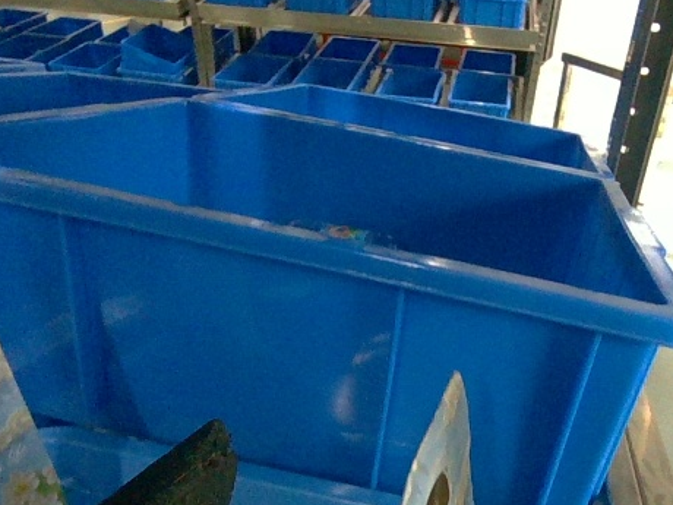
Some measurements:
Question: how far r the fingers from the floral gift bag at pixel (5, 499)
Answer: approximately 270 mm

